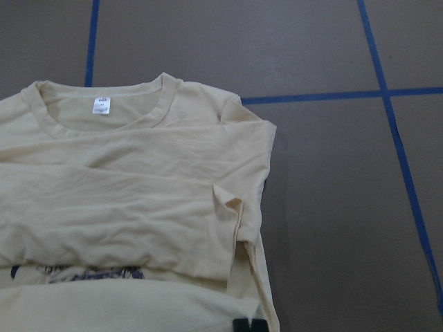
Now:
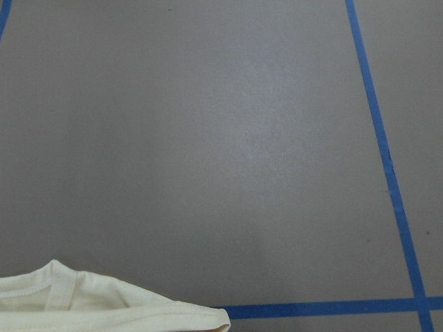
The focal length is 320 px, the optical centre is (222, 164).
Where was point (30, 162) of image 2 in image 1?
[137, 27]
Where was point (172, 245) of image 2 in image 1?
[229, 67]
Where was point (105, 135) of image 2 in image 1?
[182, 12]
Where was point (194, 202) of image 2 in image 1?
[241, 45]
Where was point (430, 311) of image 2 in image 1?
[390, 96]
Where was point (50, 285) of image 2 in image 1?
[160, 87]
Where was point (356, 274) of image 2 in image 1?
[344, 79]
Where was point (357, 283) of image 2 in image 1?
[344, 83]
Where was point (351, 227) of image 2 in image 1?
[341, 55]
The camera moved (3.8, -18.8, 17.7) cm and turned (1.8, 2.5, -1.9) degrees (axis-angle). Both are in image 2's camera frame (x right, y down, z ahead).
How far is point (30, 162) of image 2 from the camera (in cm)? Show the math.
Match in image 1: (137, 27)
Lens distortion: small
With the camera's turn undone = (137, 27) rotated by (-1.8, -2.5, 1.9) degrees = (128, 34)
Parallax in y = 34 - 162 = -128 px
Pixels from centre = 34 - 164 = -130 px
Depth = (focal length * move down - pixels from centre * move ahead) / parallax = (320 * (-18.8) - (-130) * 17.7) / (-128) = (-6016 - (-2301)) / (-128) = -3715 / (-128) = 29.0 cm
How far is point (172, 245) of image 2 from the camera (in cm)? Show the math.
Match in image 1: (229, 67)
Lens distortion: small
With the camera's turn undone = (229, 67) rotated by (-1.8, -2.5, 1.9) degrees = (218, 78)
Parallax in y = 78 - 245 = -167 px
Pixels from centre = 78 - 164 = -86 px
Depth = (focal length * move down - pixels from centre * move ahead) / parallax = (320 * (-18.8) - (-86) * 17.7) / (-167) = (-6016 - (-1522.2)) / (-167) = -4493.8 / (-167) = 26.9 cm
